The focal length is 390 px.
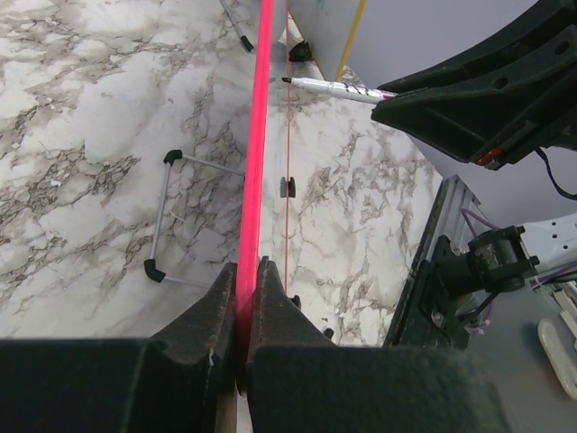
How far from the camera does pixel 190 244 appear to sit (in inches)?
15.90

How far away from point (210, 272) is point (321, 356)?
38.3 centimetres

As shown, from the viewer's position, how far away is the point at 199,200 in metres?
0.436

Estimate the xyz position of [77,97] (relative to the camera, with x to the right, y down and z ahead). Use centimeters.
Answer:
(-22.0, -12.4, 39.6)

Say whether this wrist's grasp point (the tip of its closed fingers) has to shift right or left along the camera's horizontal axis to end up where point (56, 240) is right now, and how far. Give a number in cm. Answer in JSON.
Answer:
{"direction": "left", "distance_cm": 18.5}

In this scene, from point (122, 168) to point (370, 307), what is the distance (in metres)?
0.364

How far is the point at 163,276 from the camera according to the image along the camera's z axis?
0.365 m

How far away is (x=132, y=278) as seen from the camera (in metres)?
0.351

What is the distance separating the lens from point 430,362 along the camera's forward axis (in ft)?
0.111

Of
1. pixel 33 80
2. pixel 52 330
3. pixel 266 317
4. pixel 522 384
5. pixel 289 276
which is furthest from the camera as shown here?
pixel 522 384

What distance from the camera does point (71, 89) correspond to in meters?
0.396

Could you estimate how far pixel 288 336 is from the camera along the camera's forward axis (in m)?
0.081

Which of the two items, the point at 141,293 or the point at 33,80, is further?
the point at 33,80

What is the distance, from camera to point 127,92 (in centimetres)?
43.8

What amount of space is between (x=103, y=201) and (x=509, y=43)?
13.79 inches

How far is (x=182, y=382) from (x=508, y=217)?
989 millimetres

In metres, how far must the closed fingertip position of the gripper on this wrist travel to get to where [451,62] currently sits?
0.218

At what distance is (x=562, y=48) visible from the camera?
22.6 centimetres

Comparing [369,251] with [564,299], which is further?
[564,299]

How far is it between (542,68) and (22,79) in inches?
16.97

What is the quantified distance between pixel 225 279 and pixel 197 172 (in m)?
0.345

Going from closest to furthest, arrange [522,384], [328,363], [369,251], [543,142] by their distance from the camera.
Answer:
[328,363] < [543,142] < [369,251] < [522,384]

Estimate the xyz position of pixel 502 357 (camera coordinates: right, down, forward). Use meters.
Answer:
(0.368, 0.243, 0.683)

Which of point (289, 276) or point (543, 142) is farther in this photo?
point (289, 276)

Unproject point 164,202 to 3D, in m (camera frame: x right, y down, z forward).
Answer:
(-0.129, -0.014, 0.399)

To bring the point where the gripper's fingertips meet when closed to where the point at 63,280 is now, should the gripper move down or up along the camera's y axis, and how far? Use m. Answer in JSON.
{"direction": "down", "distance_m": 0.034}

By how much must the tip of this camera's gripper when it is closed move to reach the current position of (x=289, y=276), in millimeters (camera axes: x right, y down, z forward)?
(16, 52, 327)
